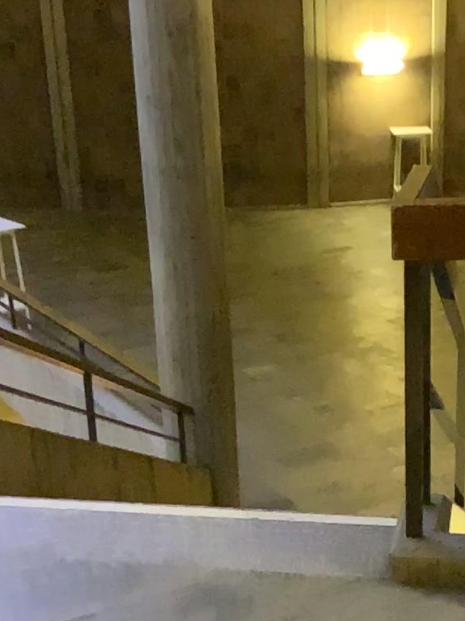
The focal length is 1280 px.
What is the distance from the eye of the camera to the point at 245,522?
3.30 metres

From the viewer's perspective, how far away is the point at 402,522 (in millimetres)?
3041

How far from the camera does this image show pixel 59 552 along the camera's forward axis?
319 cm

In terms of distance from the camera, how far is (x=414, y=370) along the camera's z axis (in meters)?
2.93

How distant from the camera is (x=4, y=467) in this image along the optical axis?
413 centimetres

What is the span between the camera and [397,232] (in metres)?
2.68
